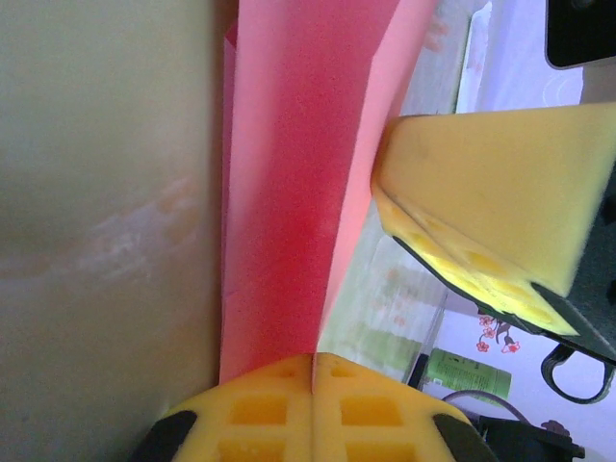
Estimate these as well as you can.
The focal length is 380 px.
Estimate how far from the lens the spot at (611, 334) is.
Estimated at 74 millimetres.
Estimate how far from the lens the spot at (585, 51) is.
Estimated at 125 millimetres.
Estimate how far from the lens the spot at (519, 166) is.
Estimated at 67 millimetres.
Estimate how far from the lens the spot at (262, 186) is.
Estimated at 65 millimetres.
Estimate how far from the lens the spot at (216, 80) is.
Estimated at 58 millimetres.
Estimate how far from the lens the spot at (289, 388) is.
Estimated at 72 millimetres.
